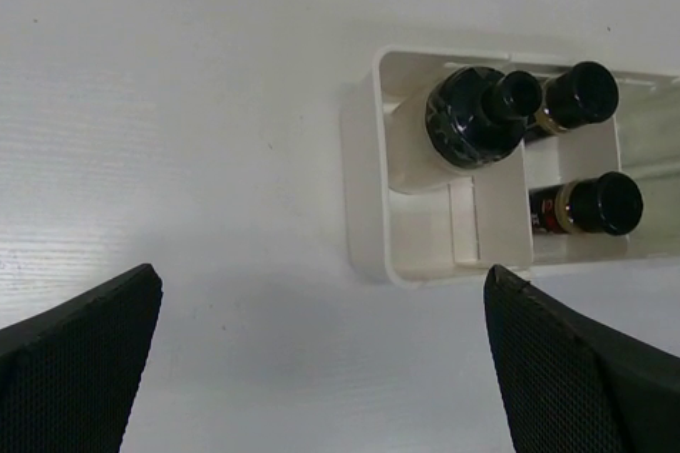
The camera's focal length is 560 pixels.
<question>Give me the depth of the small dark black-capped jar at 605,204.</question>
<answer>0.344 m</answer>
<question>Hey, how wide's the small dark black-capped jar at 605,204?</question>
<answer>0.034 m</answer>
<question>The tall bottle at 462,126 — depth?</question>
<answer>0.309 m</answer>
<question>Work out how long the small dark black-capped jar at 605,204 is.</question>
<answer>0.072 m</answer>
